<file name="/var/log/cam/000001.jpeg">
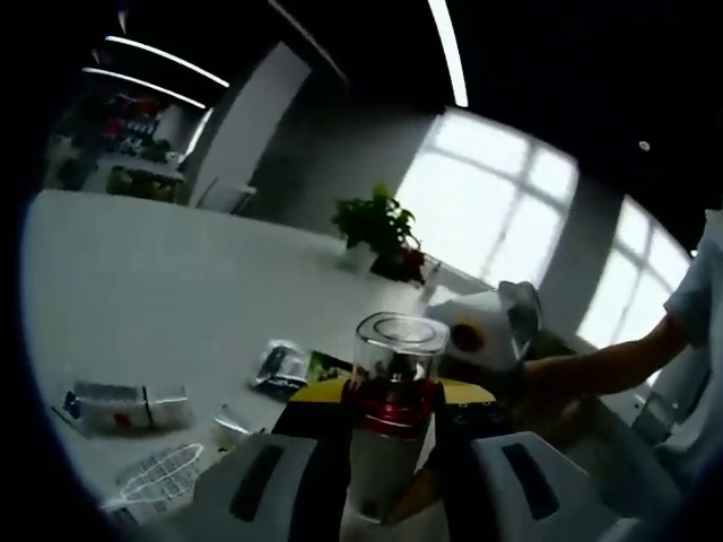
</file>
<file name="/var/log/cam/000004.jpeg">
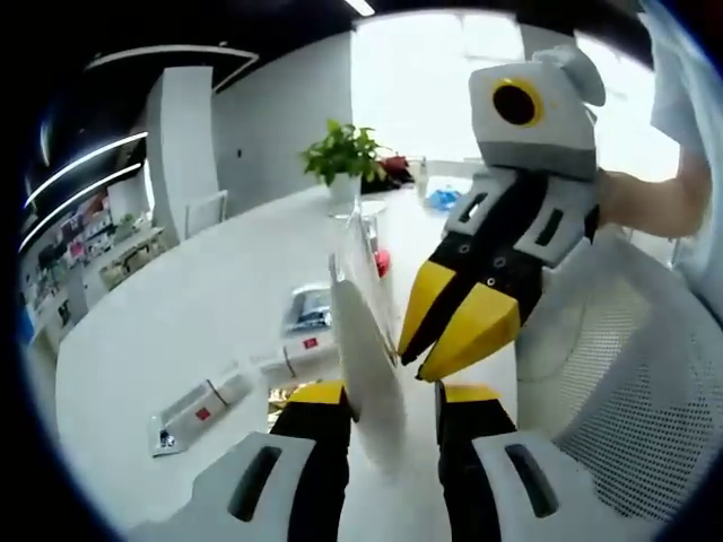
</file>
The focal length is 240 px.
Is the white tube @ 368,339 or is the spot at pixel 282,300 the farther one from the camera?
the spot at pixel 282,300
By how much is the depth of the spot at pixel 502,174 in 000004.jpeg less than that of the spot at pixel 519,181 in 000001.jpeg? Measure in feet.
6.1 feet
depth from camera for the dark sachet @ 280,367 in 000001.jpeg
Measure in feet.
0.8 feet
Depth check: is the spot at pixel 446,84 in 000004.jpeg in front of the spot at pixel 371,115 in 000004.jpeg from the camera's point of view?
yep
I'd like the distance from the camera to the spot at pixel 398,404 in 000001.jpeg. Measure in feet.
0.3 feet
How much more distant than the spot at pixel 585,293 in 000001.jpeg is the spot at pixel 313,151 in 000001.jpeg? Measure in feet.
2.4 feet
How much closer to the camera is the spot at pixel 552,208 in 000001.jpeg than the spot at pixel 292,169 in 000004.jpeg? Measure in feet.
1.3 feet
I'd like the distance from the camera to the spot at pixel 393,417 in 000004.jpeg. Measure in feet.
0.3 feet
